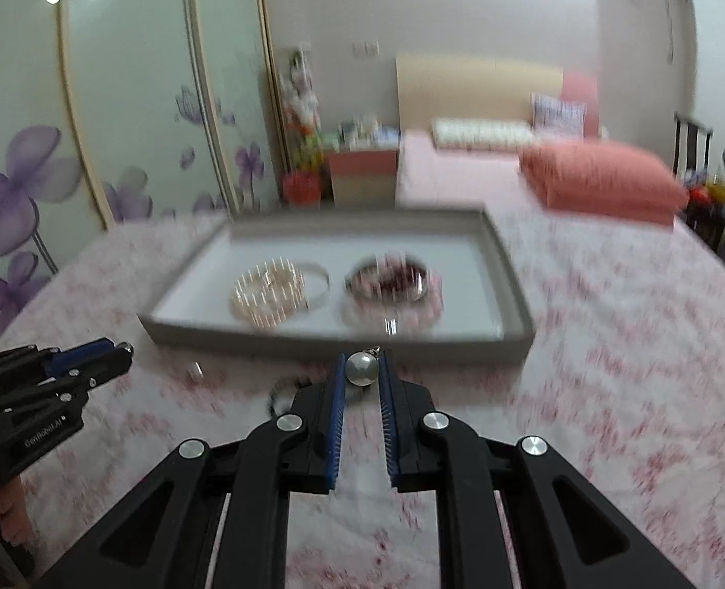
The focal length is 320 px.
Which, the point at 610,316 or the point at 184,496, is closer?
the point at 184,496

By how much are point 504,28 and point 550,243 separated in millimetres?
2133

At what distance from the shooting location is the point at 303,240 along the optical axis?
37.9cm

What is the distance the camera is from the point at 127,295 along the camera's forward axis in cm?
32.9

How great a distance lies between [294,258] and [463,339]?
0.715ft

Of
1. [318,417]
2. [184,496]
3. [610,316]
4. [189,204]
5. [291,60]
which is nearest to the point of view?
[184,496]

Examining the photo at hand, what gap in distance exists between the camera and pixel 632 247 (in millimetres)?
314

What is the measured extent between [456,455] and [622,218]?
1343 mm

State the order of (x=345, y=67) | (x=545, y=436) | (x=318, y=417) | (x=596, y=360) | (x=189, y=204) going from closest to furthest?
(x=318, y=417), (x=545, y=436), (x=596, y=360), (x=189, y=204), (x=345, y=67)

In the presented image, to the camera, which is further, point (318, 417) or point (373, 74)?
point (373, 74)

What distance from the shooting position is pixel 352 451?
17.9 cm

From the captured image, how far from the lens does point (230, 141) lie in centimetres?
151.7

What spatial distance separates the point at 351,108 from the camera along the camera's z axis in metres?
1.969

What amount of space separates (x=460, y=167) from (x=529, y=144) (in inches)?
20.18

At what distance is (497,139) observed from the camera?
153.4 cm

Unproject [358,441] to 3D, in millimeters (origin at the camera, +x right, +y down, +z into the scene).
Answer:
(-2, 91, 184)

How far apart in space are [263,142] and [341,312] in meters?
2.013

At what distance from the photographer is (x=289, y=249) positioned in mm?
366

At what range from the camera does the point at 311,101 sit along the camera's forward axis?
1829 mm

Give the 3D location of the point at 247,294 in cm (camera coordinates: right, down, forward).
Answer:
(-11.5, 0.1, 30.5)

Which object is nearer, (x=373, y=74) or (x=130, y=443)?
(x=130, y=443)

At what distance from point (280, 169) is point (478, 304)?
2.265 meters

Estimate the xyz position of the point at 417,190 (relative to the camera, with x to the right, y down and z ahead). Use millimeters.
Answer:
(227, -427, 1256)
